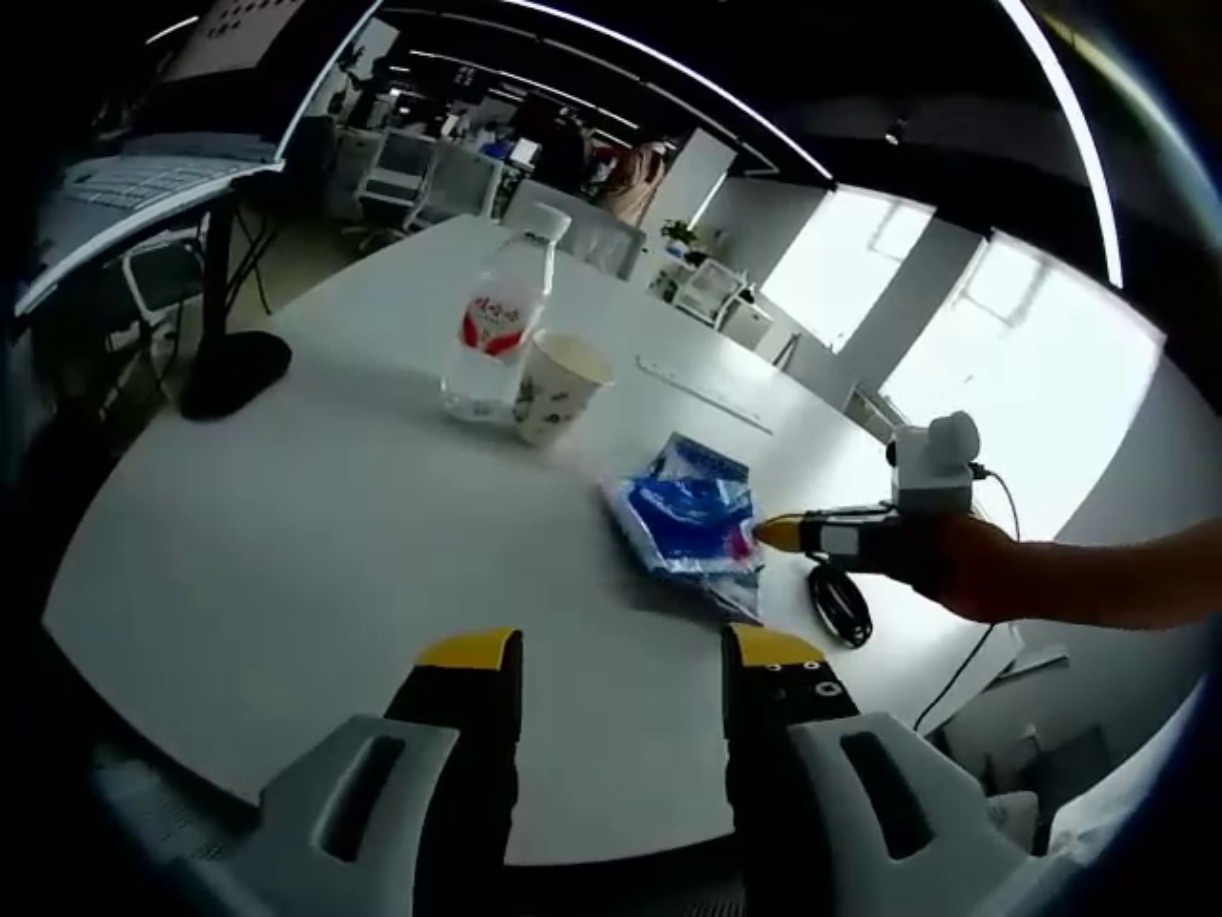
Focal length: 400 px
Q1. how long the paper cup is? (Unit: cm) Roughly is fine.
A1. 8 centimetres

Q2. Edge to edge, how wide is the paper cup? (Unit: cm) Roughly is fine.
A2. 6 centimetres

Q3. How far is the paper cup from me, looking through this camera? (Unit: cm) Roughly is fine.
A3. 28 centimetres

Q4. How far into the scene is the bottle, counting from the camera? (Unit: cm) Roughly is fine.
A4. 26 centimetres

